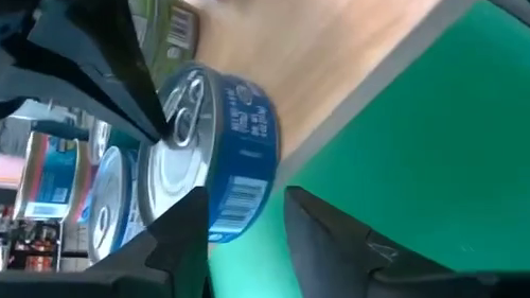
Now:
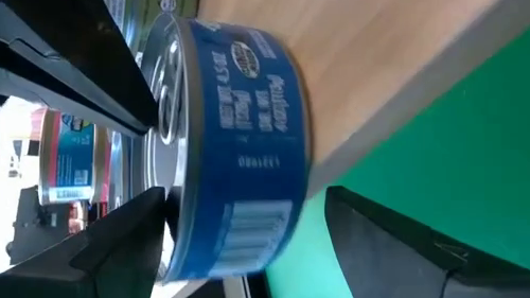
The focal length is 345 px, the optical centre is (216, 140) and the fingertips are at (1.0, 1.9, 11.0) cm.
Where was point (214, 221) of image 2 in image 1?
[223, 186]
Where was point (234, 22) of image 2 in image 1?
[229, 72]
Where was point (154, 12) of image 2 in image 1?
[162, 57]
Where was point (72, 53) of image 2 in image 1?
[125, 75]
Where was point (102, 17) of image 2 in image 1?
[140, 58]
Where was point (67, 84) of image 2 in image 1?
[112, 98]
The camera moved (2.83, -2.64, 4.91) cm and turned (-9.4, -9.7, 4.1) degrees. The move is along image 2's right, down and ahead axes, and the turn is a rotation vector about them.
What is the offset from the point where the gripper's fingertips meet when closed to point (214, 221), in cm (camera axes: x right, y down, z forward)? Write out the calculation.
In image 1: (223, 186)
Lens distortion: small
Corrected for the turn = (223, 186) rotated by (9.4, 9.7, -4.1) degrees = (283, 127)
Disparity in y = 127 - 221 = -94 px
Pixels from centre = 127 - 140 = -13 px
Depth = (focal length × move down - pixels from centre × move ahead) / disparity = (345 × (-2.64) - (-13) × 4.91) / (-94) = (-910.8 - (-63.83)) / (-94) = -846.97 / (-94) = 9.0 cm
Right of the camera = (x - centre x) × depth / focal length = (214 - 216) × 9.0 / 345 = -0.1 cm
Down from the camera = (y - centre y) × depth / focal length = (221 - 140) × 9.0 / 345 = 2.1 cm
Offset = (right, down, depth) - fingertips = (-0.1, 2.1, 9.0) - (1.0, 1.9, 11.0) = (-1.1, 0.2, -2.0) cm
Between the fingers? yes
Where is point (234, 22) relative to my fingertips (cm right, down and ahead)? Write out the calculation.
In image 1: (229, 72)
Lens distortion: small
Corrected for the turn = (229, 72) rotated by (9.4, 9.7, -4.1) degrees = (283, 5)
Disparity in x = 283 - 234 = 49 px
Pixels from centre = 283 - 216 = 67 px
Depth = (focal length × move right - pixels from centre × move ahead) / disparity = (345 × 2.83 - 67 × 4.91) / 49 = (976.35 - 328.97) / 49 = 647.38 / 49 = 13.2 cm
Right of the camera = (x - centre x) × depth / focal length = (234 - 216) × 13.2 / 345 = 0.7 cm
Down from the camera = (y - centre y) × depth / focal length = (22 - 140) × 13.2 / 345 = -4.5 cm
Offset = (right, down, depth) - fingertips = (0.7, -4.5, 13.2) - (1.0, 1.9, 11.0) = (-0.3, -6.4, 2.2) cm
Between the fingers? no
